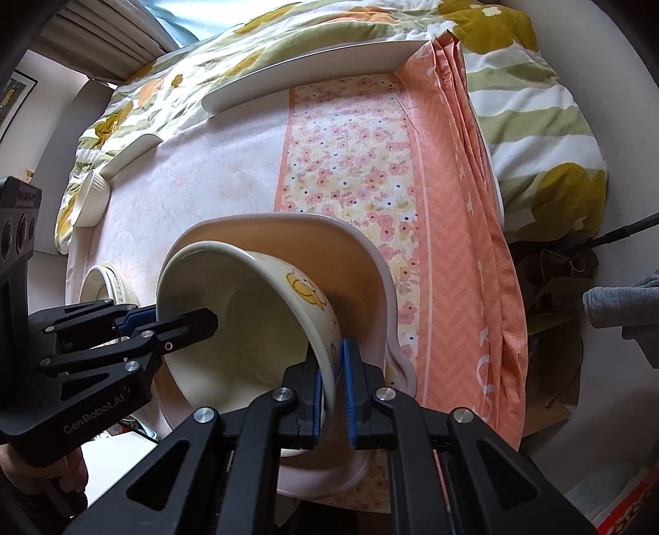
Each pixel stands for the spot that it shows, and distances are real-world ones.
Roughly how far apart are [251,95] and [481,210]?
25.9 cm

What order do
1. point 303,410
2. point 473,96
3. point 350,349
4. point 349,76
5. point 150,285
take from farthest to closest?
point 473,96, point 150,285, point 349,76, point 350,349, point 303,410

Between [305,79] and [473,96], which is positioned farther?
[473,96]

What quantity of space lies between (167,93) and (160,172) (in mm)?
832

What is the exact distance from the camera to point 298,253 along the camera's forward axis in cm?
13.0

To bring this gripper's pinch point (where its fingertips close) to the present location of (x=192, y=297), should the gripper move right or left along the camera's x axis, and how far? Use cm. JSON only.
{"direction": "left", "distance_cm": 7.7}

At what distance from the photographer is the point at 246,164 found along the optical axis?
0.208 m

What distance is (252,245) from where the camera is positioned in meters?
0.130

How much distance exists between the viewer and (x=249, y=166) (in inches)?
8.16

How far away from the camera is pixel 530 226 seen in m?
0.343

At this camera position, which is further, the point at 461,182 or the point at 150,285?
the point at 150,285

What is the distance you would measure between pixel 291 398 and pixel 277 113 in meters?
0.247

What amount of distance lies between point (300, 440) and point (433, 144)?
196 mm

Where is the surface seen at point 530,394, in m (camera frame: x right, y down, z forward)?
(0.554, 0.315, 0.477)

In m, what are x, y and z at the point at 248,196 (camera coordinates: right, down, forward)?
(-0.071, -0.072, 0.202)

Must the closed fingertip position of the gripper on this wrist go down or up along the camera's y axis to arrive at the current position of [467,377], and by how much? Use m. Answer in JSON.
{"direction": "down", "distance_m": 0.024}

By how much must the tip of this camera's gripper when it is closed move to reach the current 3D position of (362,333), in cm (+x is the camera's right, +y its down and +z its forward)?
(1.6, -0.8, 0.3)

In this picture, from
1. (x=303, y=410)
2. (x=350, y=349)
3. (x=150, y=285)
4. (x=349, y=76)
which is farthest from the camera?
(x=150, y=285)

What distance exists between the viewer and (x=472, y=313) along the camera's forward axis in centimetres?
13.9

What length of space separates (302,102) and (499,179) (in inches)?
12.28

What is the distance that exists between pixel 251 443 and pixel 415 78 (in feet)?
0.838

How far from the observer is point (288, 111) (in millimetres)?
204

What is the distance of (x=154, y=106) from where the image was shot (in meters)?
0.653

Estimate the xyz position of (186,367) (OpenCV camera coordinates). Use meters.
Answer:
(-0.084, 0.051, 0.125)

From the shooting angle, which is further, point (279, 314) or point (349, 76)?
point (349, 76)

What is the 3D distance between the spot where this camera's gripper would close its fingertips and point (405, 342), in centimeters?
5.0

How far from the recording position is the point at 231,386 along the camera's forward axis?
0.142 metres
